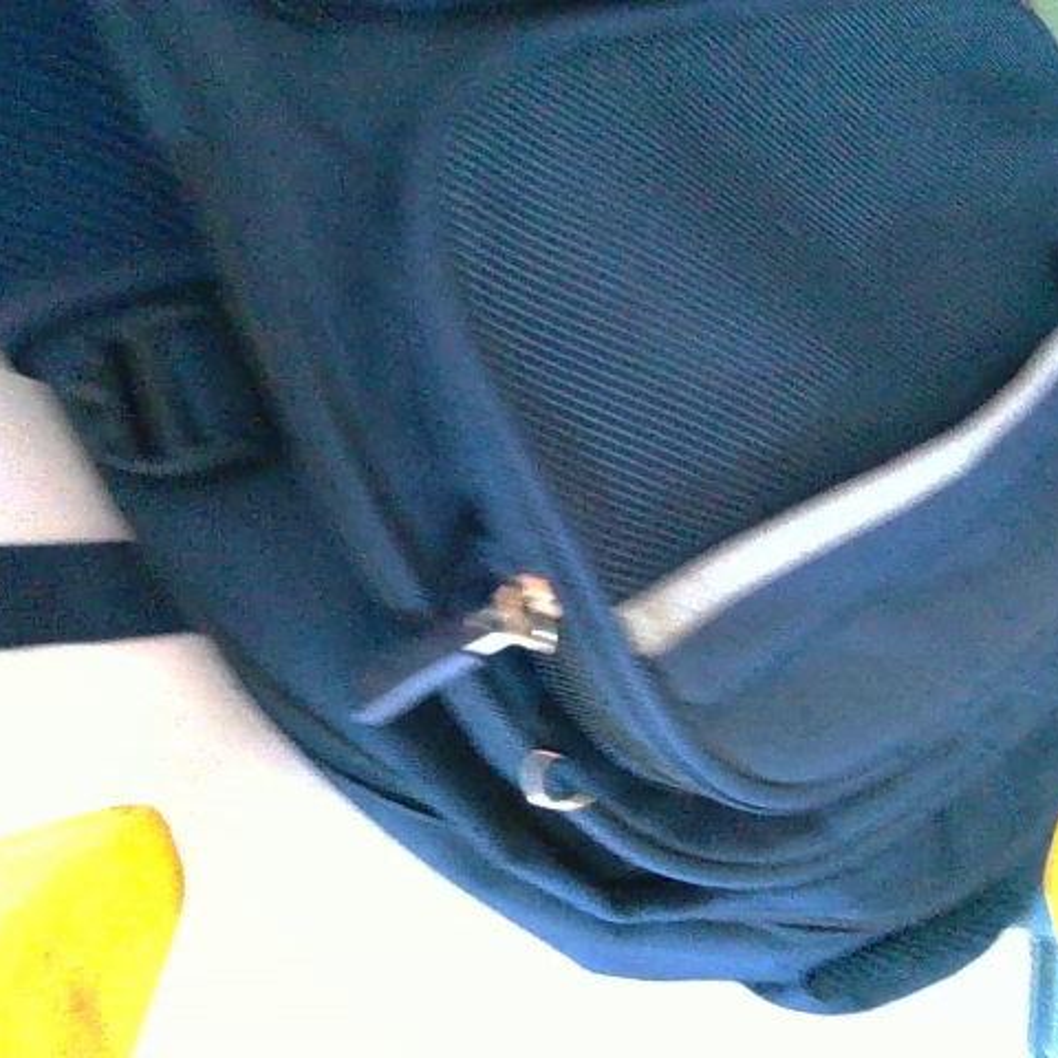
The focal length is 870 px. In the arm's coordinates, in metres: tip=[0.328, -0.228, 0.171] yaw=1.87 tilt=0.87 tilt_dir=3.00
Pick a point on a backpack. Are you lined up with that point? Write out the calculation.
Backpack: at (642, 413)
Spot straight below the gripper: (366, 815)
Error right in the picture ≈ 0.026 m
Error up in the picture ≈ 0.071 m
Picture right, in the arm's axes = (cos(yaw), sin(yaw)) = (cos(1.87), sin(1.87)) = (-0.295, 0.956)
Picture up, in the arm's axes = (-sin(yaw), cos(yaw)) = (-0.956, -0.295)
Move = error right · picture right + error up · picture up = 0.026 · (-0.295, 0.956) + 0.071 · (-0.956, -0.295) = (-0.076, 0.004) m
Goal = tip + move = (0.328, -0.228) + (-0.076, 0.004) = (0.252, -0.224) m
Distance to move = √((-0.076)² + 0.004²) = 0.076 m
Lined up (within 0.02 m)? 0.076 ≥ 0.02, so no
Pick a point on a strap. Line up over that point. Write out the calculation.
Strap: at (34, 594)
Spot straight below the gripper: (366, 815)
Error right in the picture ≈ -0.077 m
Error up in the picture ≈ 0.050 m
Picture right, in the arm's axes = (cos(yaw), sin(yaw)) = (cos(1.87), sin(1.87)) = (-0.295, 0.956)
Picture up, in the arm's axes = (-sin(yaw), cos(yaw)) = (-0.956, -0.295)
Move = error right · picture right + error up · picture up = -0.077 · (-0.295, 0.956) + 0.050 · (-0.956, -0.295) = (-0.025, -0.088) m
Goal = tip + move = (0.328, -0.228) + (-0.025, -0.088) = (0.303, -0.316) m
Distance to move = √((-0.025)² + (-0.088)²) = 0.091 m
Lined up before moving (within 0.02 m)? 0.091 ≥ 0.02, so no
